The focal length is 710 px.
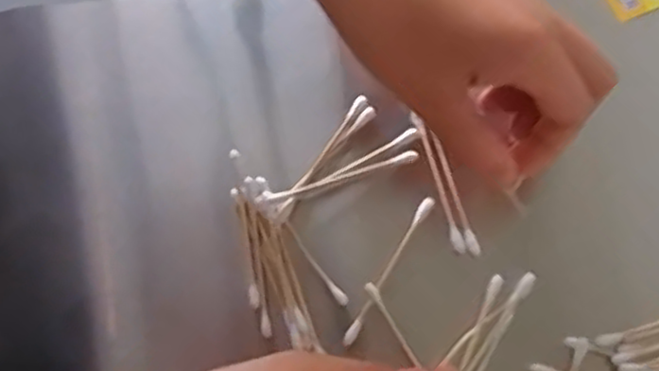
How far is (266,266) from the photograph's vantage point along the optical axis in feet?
1.063

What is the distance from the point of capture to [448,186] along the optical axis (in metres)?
0.329

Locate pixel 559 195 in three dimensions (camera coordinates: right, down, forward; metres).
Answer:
(0.147, 0.006, 0.441)

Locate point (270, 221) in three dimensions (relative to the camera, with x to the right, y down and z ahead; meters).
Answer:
(-0.025, 0.016, 0.327)

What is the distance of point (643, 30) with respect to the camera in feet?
1.248

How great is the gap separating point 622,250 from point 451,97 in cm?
21.0

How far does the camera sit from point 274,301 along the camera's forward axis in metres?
0.319

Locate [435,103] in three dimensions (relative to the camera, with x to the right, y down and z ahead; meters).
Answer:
(0.042, -0.032, 0.273)

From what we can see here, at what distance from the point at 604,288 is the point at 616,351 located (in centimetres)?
13.1

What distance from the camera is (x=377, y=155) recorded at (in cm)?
33.0

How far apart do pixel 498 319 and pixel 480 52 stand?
0.122 m

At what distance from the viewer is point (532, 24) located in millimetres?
252

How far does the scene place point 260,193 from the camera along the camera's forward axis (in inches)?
13.04

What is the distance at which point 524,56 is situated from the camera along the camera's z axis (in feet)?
0.839

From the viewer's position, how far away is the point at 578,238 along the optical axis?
437mm
